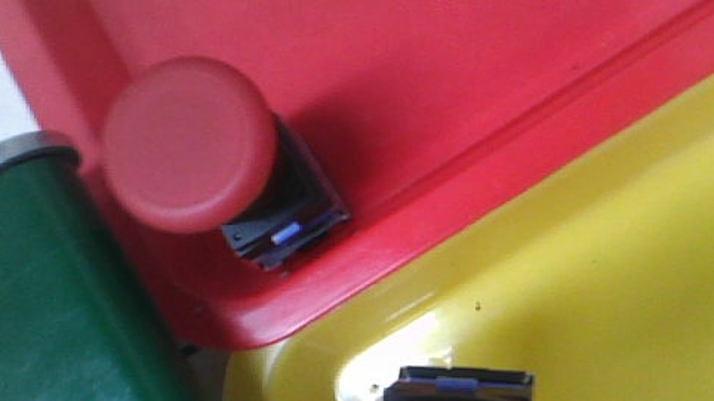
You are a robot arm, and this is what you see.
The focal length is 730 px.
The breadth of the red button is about 3.8cm.
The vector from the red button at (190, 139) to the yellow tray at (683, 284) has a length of 14.6cm.
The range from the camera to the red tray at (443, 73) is 22.9cm.
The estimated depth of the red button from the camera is 15.7cm.
